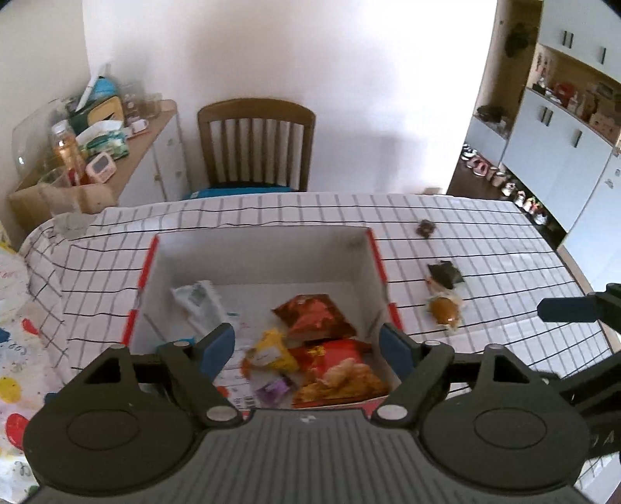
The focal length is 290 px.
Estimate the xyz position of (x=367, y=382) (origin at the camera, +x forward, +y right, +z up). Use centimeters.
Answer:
(26.1, 5.9, -12.1)

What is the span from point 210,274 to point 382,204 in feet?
1.16

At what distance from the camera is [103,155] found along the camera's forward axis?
1.705 feet

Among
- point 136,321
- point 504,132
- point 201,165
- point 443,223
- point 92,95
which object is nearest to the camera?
point 136,321

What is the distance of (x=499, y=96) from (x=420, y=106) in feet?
6.96

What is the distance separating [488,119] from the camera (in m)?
2.17

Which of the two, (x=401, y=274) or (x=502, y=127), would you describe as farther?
(x=502, y=127)

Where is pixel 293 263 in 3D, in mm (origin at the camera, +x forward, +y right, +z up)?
(380, -19, -7)

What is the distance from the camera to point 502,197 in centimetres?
200.8

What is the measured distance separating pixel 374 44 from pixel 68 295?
1136 millimetres

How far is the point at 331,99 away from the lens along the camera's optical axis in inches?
38.10

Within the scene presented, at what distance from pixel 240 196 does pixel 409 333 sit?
387 mm

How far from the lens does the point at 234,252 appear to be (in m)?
0.36

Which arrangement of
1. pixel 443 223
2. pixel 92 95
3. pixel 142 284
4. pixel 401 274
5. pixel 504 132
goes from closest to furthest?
1. pixel 142 284
2. pixel 401 274
3. pixel 443 223
4. pixel 92 95
5. pixel 504 132

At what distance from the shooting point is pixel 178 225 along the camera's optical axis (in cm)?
47.3

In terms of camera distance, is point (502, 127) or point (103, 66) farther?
point (502, 127)

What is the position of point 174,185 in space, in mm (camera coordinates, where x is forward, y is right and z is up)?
(908, -457, 249)

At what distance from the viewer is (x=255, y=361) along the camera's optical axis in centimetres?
30.7

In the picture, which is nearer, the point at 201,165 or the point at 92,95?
the point at 92,95

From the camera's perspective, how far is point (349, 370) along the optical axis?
0.26 meters

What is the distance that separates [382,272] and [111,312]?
374 millimetres

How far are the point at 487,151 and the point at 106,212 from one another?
9.533 feet

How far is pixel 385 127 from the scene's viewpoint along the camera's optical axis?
1.07 meters
